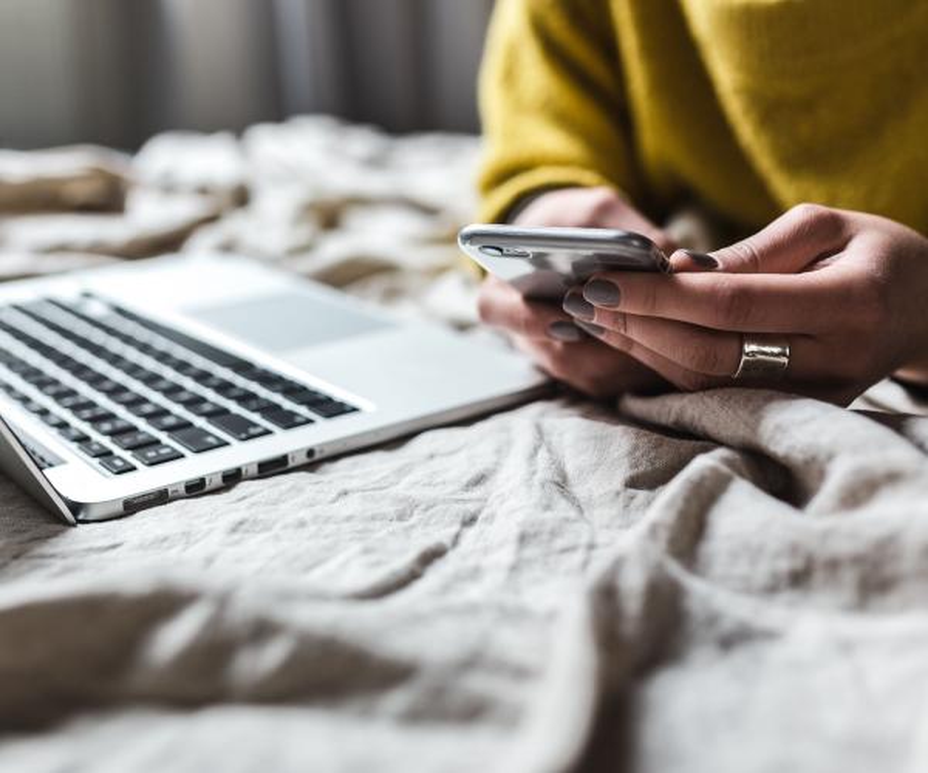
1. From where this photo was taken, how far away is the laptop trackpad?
66.3 centimetres
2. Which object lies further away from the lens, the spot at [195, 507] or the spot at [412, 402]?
The spot at [412, 402]
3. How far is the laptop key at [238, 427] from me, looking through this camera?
52.9 centimetres
